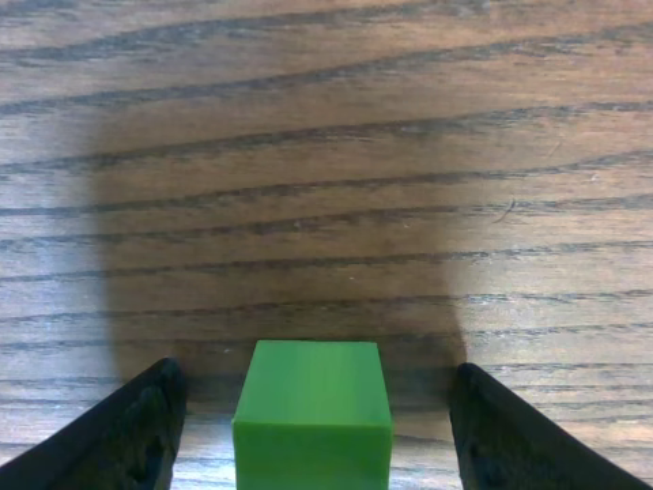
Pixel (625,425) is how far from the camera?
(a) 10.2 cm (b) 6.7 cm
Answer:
(a)
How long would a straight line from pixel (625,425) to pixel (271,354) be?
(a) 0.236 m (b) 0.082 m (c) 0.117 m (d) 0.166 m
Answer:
(b)
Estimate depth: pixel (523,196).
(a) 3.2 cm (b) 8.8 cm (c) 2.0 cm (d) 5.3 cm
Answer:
(b)
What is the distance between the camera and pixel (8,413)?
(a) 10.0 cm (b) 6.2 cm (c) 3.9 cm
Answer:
(a)
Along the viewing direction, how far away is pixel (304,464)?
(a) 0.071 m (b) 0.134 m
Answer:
(a)
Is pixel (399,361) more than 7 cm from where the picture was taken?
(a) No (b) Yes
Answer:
(b)
